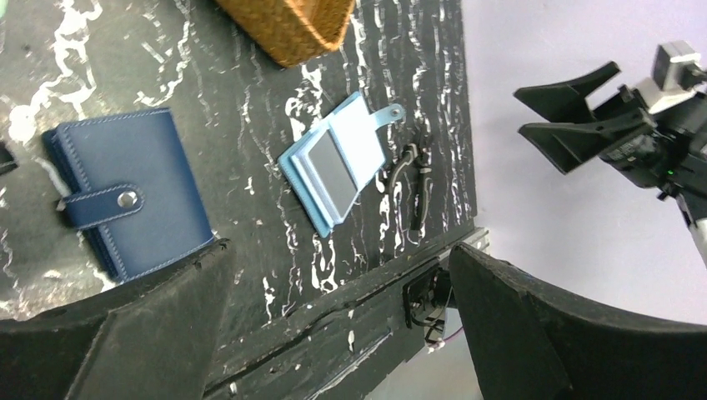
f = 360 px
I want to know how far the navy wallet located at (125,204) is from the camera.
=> 0.223 m
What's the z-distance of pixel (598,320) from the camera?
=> 0.067 m
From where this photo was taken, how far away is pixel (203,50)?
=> 0.293 m
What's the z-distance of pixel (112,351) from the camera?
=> 0.071 m
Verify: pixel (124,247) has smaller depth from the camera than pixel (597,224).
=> yes
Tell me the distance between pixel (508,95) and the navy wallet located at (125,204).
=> 0.744 m
